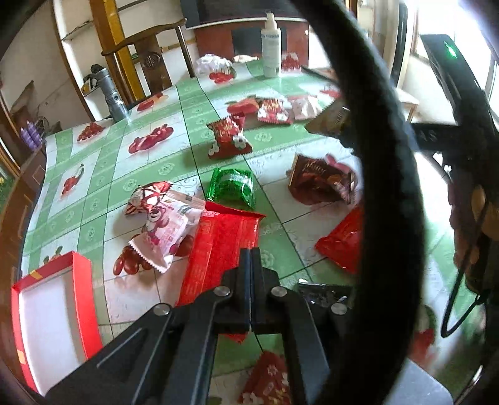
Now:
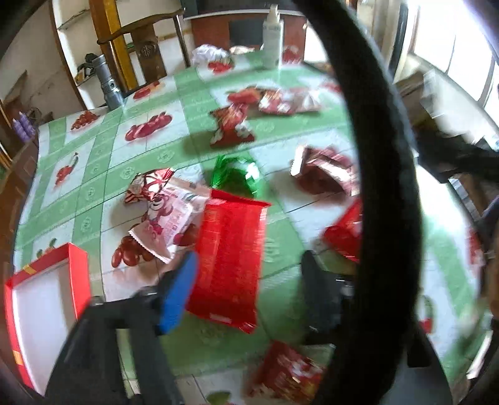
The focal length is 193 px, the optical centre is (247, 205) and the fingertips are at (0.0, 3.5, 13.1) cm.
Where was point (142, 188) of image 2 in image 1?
[141, 201]
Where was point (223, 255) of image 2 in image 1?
[216, 266]
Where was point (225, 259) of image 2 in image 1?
[217, 269]
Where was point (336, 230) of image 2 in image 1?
[332, 240]
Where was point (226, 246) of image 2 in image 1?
[219, 257]
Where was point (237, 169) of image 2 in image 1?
[233, 180]
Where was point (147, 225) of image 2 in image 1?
[146, 236]
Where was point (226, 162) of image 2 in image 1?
[222, 174]
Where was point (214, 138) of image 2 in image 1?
[211, 150]
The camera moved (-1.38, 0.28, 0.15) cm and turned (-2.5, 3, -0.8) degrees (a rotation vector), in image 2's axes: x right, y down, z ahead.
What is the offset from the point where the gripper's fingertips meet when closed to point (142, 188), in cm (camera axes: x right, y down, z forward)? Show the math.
Same point in image 1: (141, 201)
Lens distortion: noticeable, but triangulation still works here
With the camera's turn undone = (141, 201) rotated by (2.5, -3, 0.8) degrees = (127, 191)
Shift in x = 127 - 142 = -15 px
Pixels from centre = 127 - 247 = -120 px
Depth = (focal length * move right - pixels from centre * move ahead) / shift = (193 * (-1.38) - (-120) * 0.15) / (-15) = (-266.34 - (-18)) / (-15) = -248.34 / (-15) = 16.6 cm
Right of the camera ≈ -10.2 cm
Down from the camera ≈ -1.6 cm
From the fingertips = (right, down, depth) - fingertips = (-10.2, -1.6, 16.6) - (0.0, 3.5, 13.1) = (-10.2, -5.1, 3.5) cm
Would closing now pinch that exact spot? no
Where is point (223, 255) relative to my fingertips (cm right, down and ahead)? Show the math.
Same point in image 1: (216, 266)
Lens distortion: small
With the camera's turn undone = (216, 266) rotated by (2.5, -3, 0.8) degrees = (205, 257)
Shift in x = 205 - 223 = -18 px
Pixels from centre = 205 - 247 = -42 px
Depth = (focal length * move right - pixels from centre * move ahead) / shift = (193 * (-1.38) - (-42) * 0.15) / (-18) = (-266.34 - (-6.3)) / (-18) = -260.04 / (-18) = 14.4 cm
Right of the camera ≈ -1.9 cm
Down from the camera ≈ 3.9 cm
From the fingertips = (right, down, depth) - fingertips = (-1.9, 3.9, 14.4) - (0.0, 3.5, 13.1) = (-1.9, 0.4, 1.3) cm
Would closing now pinch that exact spot? maybe
